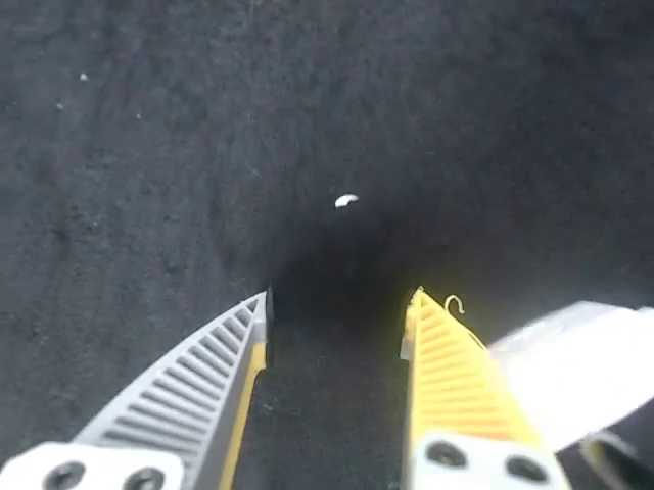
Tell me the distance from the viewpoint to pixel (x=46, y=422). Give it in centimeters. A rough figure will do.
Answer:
Around 15cm
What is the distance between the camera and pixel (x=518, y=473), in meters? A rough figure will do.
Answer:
Around 0.07m
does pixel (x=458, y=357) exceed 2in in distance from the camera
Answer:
Yep
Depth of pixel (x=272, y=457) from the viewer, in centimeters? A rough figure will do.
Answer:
Around 16cm
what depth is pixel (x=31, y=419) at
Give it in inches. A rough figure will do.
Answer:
Around 6in
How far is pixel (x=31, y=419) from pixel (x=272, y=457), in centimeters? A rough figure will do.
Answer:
Around 8cm
